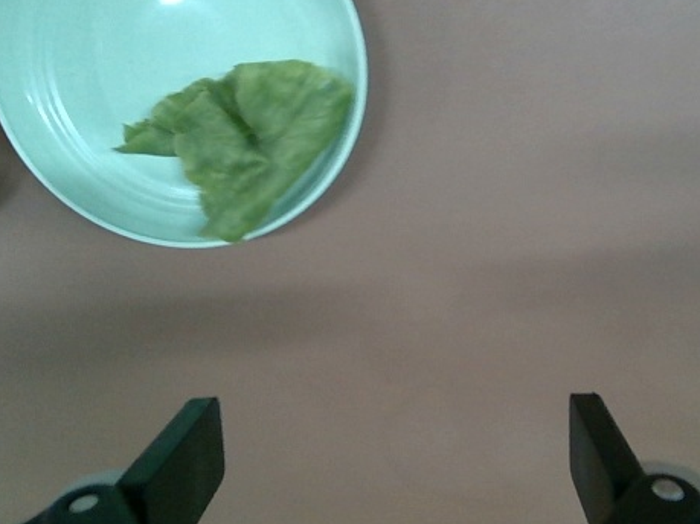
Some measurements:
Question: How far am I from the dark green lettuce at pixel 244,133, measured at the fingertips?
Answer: 19.7 centimeters

